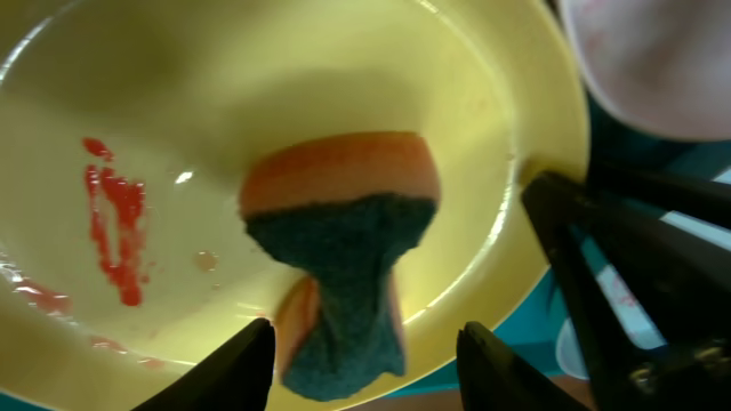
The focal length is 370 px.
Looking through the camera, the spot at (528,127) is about 4.5 inches away.
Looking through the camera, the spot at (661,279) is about 3.7 inches away.
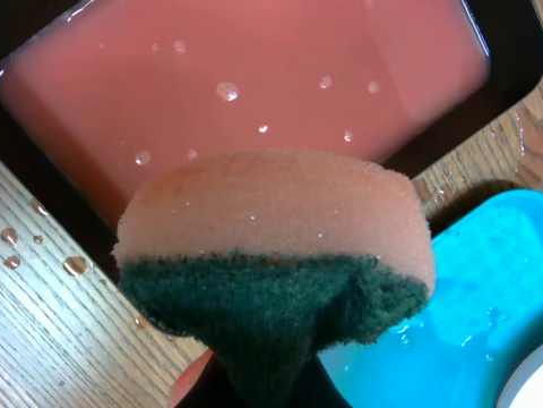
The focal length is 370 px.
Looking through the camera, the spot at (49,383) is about 9.4 inches away.
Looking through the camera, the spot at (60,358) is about 9.3 inches away.
